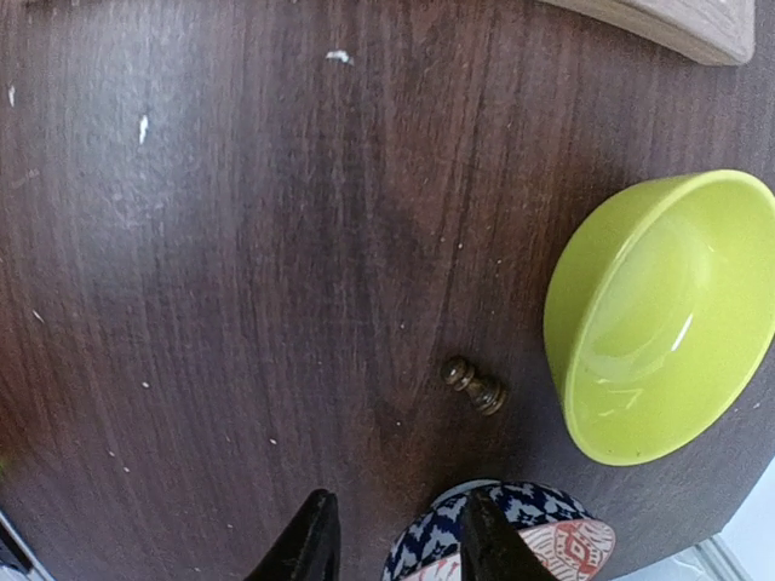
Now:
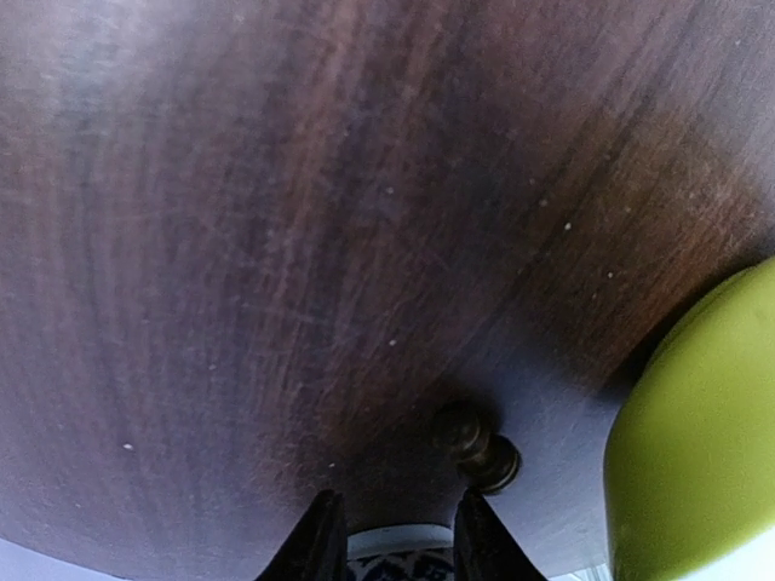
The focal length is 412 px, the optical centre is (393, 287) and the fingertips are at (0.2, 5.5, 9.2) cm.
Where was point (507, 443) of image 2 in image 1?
[491, 375]
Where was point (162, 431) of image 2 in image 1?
[295, 419]
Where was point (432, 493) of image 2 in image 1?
[473, 442]
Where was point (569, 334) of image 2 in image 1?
[496, 300]
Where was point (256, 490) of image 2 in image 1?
[357, 461]
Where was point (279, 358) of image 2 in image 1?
[351, 349]
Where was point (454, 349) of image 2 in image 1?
[434, 323]
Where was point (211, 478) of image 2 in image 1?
[327, 456]
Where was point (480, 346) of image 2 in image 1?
[447, 318]
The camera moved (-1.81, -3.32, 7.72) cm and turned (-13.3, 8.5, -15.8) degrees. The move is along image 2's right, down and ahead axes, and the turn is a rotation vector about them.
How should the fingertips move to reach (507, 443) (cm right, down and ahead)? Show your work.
Match in image 1: (491, 375)
Lens distortion: significant, but it mostly cancels in the depth
With the camera's turn undone = (491, 375) rotated by (13.3, -8.5, 15.8) degrees = (414, 292)
Parallax in y = 292 - 443 = -151 px
Pixels from centre = 292 - 287 = 5 px
Depth = (focal length * move down - pixels from centre * move ahead) / parallax = (412 * (-3.32) - 5 * 7.72) / (-151) = (-1367.84 - 38.6) / (-151) = -1406.44 / (-151) = 9.3 cm
Right of the camera: about 2.8 cm
Down from the camera: about 3.8 cm
From the fingertips = (right, down, depth) - fingertips = (2.8, 3.8, 9.3) - (0.2, 5.5, 9.2) = (2.6, -1.7, 0.1) cm
Would closing now pinch that exact spot? maybe
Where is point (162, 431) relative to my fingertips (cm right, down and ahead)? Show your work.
Match in image 1: (295, 419)
Lens distortion: too large to triangulate
Depth by eye: about 8.4 cm
Right of the camera: about -5.5 cm
Down from the camera: about 3.5 cm
From the fingertips = (right, down, depth) - fingertips = (-5.5, 3.5, 8.4) - (0.2, 5.5, 9.2) = (-5.7, -2.0, -0.8) cm
Would closing now pinch that exact spot? no
